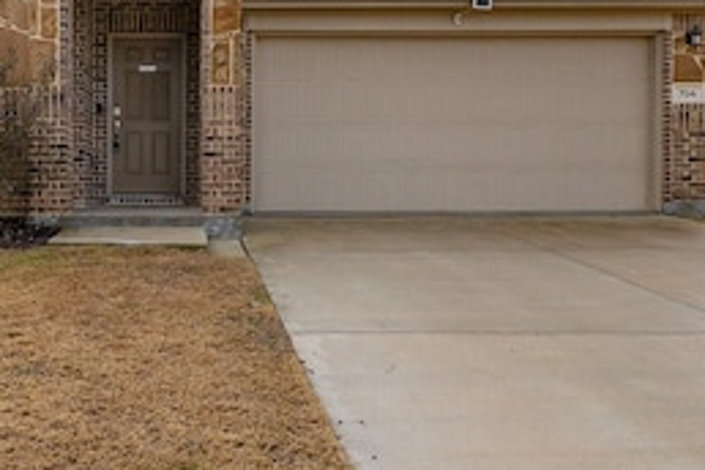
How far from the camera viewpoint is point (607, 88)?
12761mm

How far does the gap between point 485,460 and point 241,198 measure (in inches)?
251

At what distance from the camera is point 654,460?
4100 millimetres

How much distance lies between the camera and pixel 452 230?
10.8 meters

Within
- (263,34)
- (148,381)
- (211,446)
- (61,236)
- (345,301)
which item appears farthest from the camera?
(263,34)

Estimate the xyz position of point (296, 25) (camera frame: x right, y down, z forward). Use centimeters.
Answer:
(-73, -266, 1153)

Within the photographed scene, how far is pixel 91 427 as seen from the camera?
3.87 m

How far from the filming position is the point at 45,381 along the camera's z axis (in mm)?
4465

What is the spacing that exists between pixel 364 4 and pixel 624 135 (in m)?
3.94

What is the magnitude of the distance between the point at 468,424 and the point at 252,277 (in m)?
3.28

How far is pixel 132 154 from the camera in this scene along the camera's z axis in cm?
1179

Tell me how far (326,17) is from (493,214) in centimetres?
337

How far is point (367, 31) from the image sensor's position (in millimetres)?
11839

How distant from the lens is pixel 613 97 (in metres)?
12.8

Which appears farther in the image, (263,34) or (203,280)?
(263,34)

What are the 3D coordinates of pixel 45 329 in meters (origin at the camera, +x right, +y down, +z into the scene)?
(-1.90, 0.59, 5.45)

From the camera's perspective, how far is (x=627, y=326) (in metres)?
6.38

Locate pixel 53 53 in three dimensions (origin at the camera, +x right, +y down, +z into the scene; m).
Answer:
(-3.14, -1.92, 9.15)

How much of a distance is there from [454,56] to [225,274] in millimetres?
6090

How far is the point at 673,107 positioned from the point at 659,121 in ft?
0.77

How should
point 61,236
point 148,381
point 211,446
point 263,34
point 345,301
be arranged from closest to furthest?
point 211,446, point 148,381, point 345,301, point 61,236, point 263,34

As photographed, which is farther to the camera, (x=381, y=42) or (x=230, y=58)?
(x=381, y=42)

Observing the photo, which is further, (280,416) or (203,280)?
(203,280)
